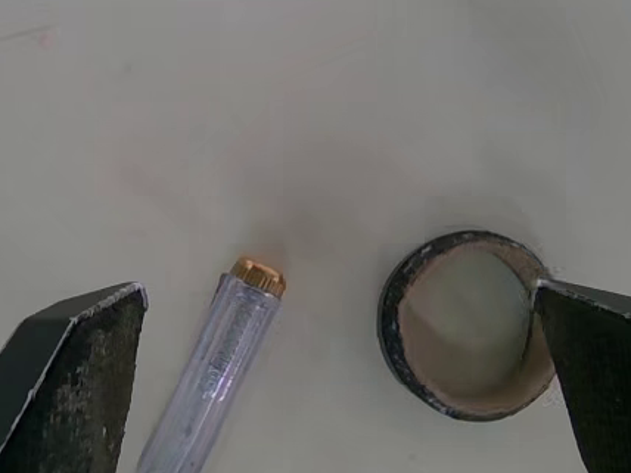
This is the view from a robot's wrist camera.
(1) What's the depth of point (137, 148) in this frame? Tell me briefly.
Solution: Its depth is about 12.4 cm.
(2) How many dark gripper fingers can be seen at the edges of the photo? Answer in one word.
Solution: Two
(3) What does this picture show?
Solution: A clear tube with a gold-coloured end and a black ring that looks like a roll of tape lie on a pale surface between two dark gripper fingers.
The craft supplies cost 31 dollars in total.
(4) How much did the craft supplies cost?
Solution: 31 dollars
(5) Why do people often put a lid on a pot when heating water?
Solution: A lid keeps the heat in, so the water boils faster.
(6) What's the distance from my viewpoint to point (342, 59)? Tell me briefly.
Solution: Roughly 13.3 cm.
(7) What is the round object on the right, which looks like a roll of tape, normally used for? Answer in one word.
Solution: Sticking
